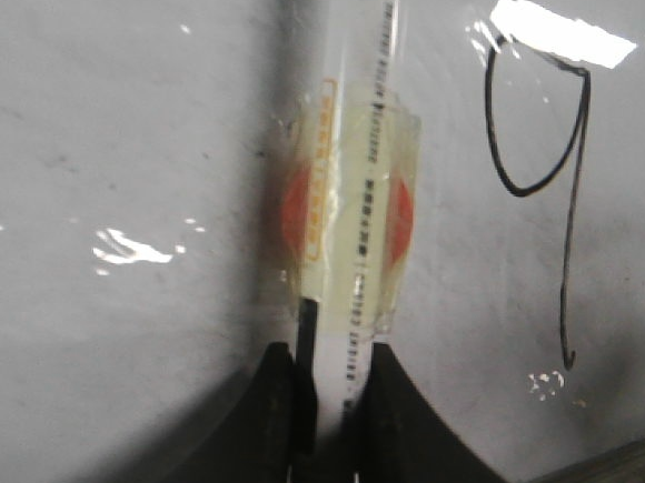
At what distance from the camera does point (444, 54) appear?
About 144 millimeters.
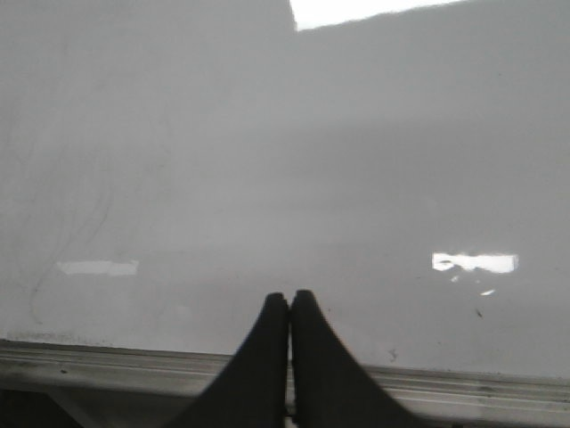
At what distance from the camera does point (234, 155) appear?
About 207 millimeters.
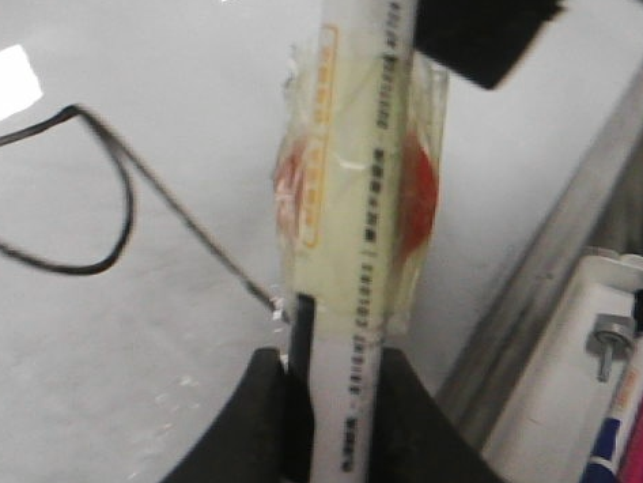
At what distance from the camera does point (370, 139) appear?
About 95 millimeters.
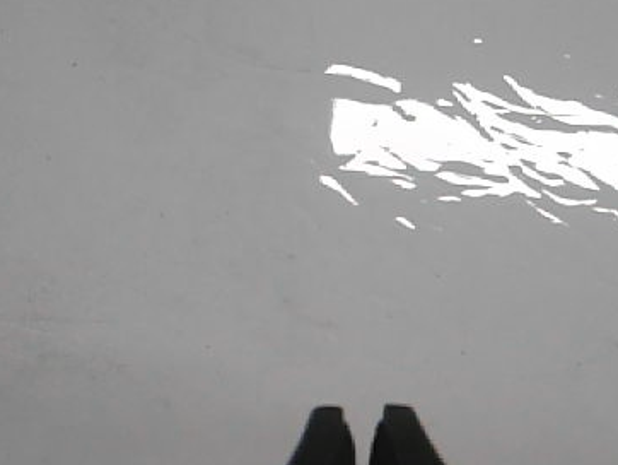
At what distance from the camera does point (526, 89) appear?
About 230 millimeters.
